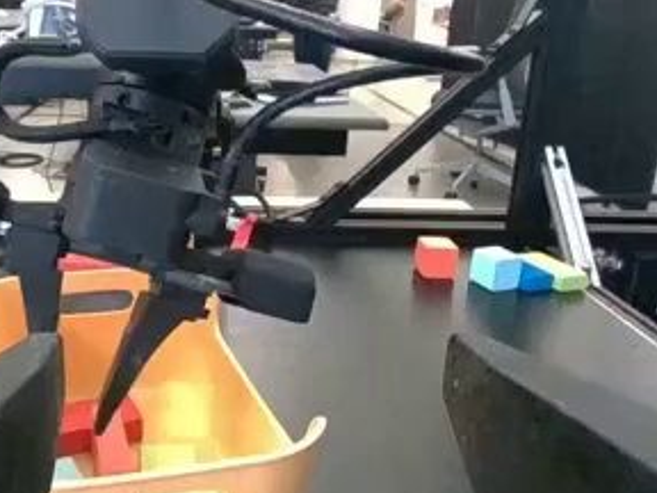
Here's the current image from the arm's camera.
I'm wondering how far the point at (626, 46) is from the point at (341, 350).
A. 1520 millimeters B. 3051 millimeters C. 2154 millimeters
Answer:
B
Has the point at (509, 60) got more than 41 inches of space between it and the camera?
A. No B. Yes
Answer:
A
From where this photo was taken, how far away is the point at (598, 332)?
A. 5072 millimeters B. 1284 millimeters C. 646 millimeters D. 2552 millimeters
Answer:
C
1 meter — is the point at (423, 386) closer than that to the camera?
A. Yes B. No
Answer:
A
